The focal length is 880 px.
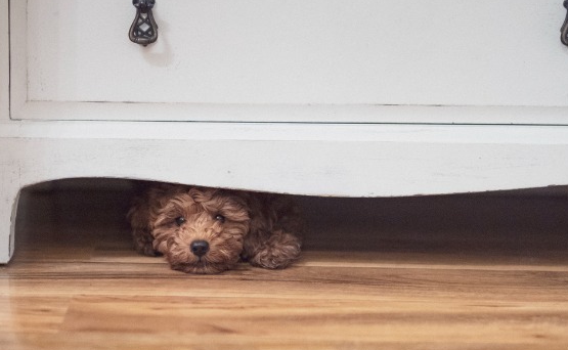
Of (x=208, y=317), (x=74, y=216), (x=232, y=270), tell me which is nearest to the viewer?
(x=208, y=317)

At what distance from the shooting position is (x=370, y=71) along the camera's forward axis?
120 centimetres

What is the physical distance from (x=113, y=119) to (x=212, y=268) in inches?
9.9

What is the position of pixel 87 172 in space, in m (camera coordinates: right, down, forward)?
(-0.27, 0.00, 1.21)

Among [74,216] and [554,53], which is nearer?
[554,53]

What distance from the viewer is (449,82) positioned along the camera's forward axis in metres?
1.21

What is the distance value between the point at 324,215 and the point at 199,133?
0.46 m

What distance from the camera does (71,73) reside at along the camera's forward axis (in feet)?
3.94

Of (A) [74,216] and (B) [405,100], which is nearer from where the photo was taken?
(B) [405,100]

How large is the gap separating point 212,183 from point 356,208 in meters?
0.51

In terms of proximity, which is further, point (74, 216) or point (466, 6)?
point (74, 216)

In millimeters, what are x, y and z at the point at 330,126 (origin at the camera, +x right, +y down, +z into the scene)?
(64, -68, 1219)

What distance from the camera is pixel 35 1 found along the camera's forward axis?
3.90ft

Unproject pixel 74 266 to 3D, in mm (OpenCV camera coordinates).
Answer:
(-302, 132, 1264)

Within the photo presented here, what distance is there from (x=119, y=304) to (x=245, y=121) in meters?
0.31

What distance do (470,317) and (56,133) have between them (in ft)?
1.98

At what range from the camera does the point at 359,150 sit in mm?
1202

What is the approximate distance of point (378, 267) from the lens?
1.29m

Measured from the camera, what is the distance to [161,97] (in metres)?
1.21

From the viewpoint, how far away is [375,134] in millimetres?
1208

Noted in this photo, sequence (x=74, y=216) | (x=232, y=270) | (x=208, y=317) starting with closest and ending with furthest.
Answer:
(x=208, y=317)
(x=232, y=270)
(x=74, y=216)

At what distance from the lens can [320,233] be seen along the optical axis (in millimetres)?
1476

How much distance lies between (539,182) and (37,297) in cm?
69
